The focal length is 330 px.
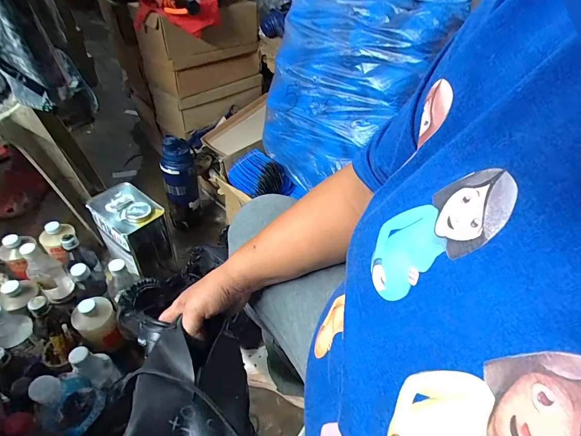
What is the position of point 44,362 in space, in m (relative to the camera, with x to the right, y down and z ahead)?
(-0.448, 0.263, 0.588)

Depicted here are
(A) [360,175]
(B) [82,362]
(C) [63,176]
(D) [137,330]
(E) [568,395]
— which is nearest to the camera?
(E) [568,395]

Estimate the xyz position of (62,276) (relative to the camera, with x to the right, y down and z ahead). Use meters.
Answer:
(-0.531, 0.136, 0.754)

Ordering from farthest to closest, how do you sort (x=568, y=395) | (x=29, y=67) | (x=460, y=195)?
1. (x=29, y=67)
2. (x=460, y=195)
3. (x=568, y=395)

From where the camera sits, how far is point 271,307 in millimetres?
429

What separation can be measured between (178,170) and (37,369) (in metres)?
0.501

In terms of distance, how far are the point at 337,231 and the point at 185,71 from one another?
776 millimetres

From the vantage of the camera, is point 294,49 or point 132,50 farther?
point 132,50

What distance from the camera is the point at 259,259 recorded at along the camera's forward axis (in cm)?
37.9

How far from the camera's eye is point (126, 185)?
78.3 centimetres

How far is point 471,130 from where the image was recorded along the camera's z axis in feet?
0.585

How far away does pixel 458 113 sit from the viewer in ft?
0.636

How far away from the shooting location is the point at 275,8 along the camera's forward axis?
1007 millimetres

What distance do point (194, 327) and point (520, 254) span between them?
32.3 centimetres

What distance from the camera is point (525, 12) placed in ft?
0.578

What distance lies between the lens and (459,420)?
0.121 metres

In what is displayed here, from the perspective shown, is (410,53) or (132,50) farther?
(132,50)

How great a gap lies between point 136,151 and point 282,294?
1.053m

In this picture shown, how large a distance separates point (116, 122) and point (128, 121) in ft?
0.203

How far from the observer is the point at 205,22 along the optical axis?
812 millimetres

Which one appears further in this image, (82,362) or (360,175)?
(82,362)

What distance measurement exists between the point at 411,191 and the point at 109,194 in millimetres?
744

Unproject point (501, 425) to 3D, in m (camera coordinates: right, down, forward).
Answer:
(0.071, 0.070, 0.110)
